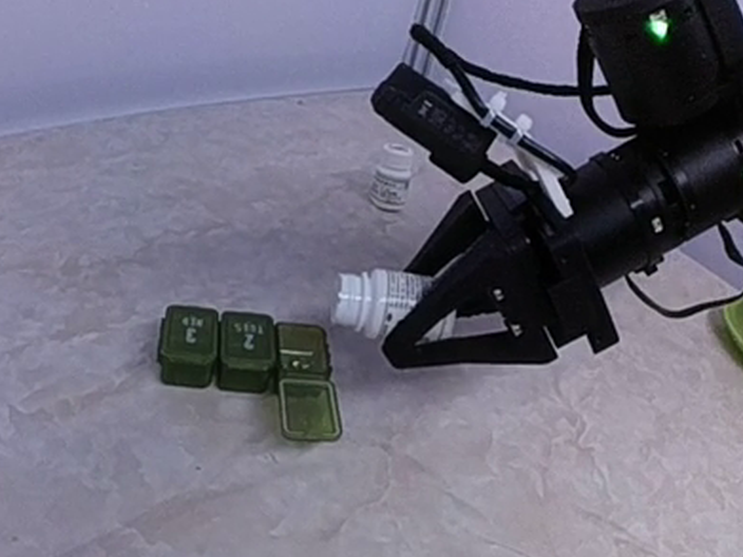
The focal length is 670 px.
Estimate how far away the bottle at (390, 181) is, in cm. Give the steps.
Physical span ≈ 5.7 cm
Edges: (384, 210), (400, 143)
Apparent span = √((400 - 384)² + (210 - 143)²) = 69 px
Distance = focal length × physical span / apparent span = 670 × 5.7 / 69 = 55.3 cm
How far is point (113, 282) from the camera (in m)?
0.406
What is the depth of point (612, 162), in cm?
27.8
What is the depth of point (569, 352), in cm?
43.2
